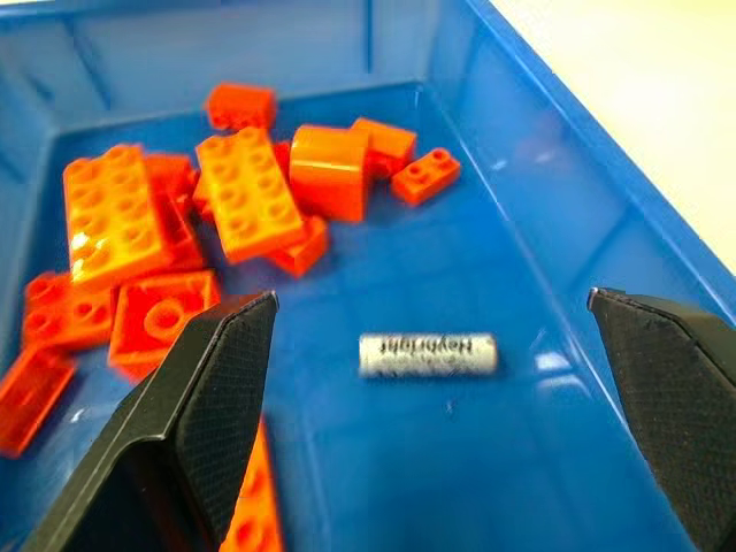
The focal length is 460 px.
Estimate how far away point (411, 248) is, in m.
0.195
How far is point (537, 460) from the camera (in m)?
0.140
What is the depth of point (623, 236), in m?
0.138
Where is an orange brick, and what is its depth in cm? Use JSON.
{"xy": [435, 171], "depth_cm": 21.0}
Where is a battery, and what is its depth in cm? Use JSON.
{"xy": [389, 355], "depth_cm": 15.4}
